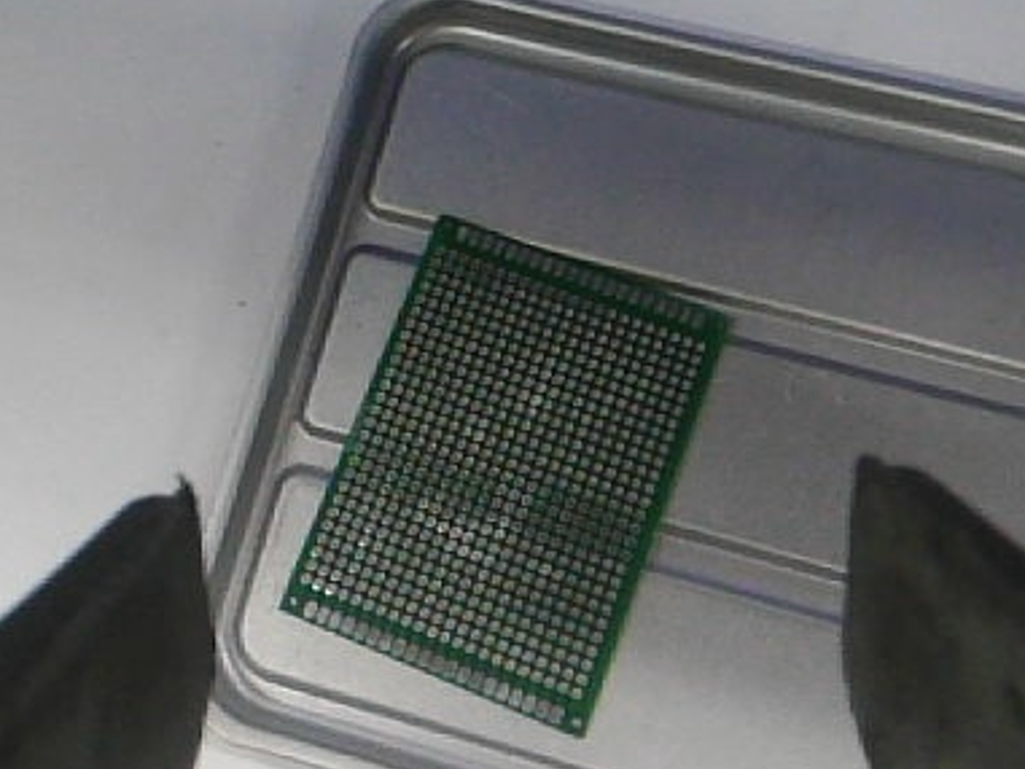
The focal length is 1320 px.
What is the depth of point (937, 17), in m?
0.264
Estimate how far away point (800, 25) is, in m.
0.266
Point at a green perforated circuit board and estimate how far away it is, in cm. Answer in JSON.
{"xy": [499, 490], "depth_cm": 24.7}
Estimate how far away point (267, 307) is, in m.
0.262
